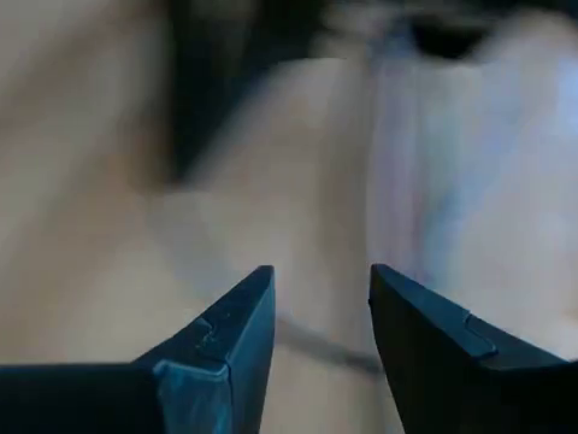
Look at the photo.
Measured from the camera, the spot at pixel [573, 171] sits behind the spot at pixel [344, 148] by 3.4 centimetres.
Measured from the camera, the spot at pixel [148, 187] sits behind the spot at pixel [214, 400] by 11.9 centimetres.
The spot at pixel [148, 166] is at a depth of 17.0 centimetres.
The camera sees the spot at pixel [348, 350] at a depth of 15.8 centimetres.
The distance between the lens and the spot at pixel [305, 201] is 18.2 centimetres.
The 3D distance between the spot at pixel [344, 148] and the spot at pixel [305, 201] comes to 4.0 centimetres.
